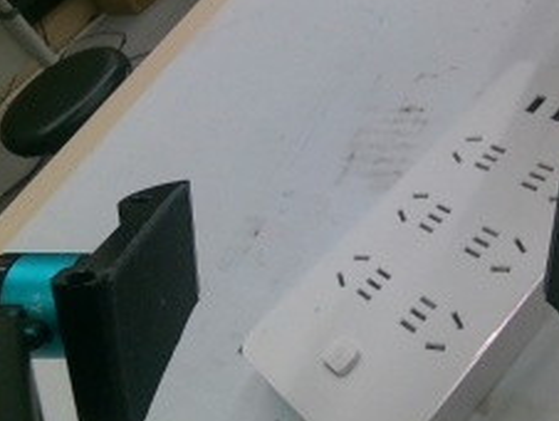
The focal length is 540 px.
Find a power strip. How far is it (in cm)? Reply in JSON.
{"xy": [384, 347], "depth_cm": 21.1}
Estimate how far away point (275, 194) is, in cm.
33.4
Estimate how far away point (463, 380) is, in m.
0.195
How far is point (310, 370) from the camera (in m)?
0.215
